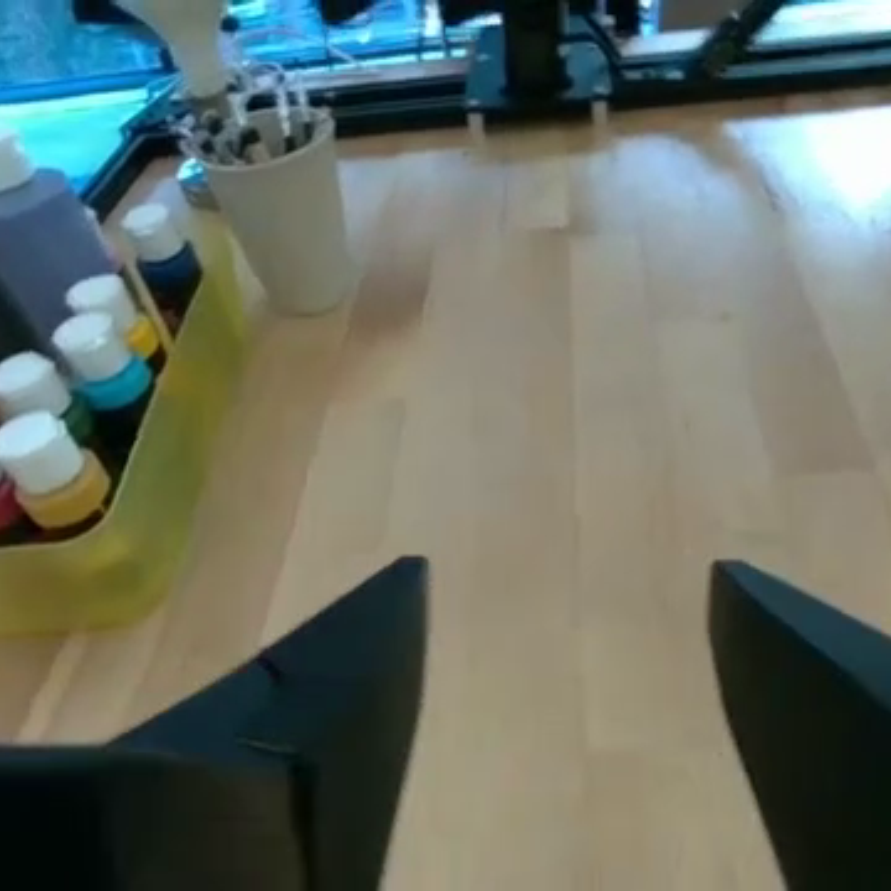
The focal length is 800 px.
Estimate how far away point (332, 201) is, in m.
0.492
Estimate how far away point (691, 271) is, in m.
0.511
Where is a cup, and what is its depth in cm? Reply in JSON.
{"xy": [278, 196], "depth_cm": 46.2}
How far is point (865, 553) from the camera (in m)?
0.347
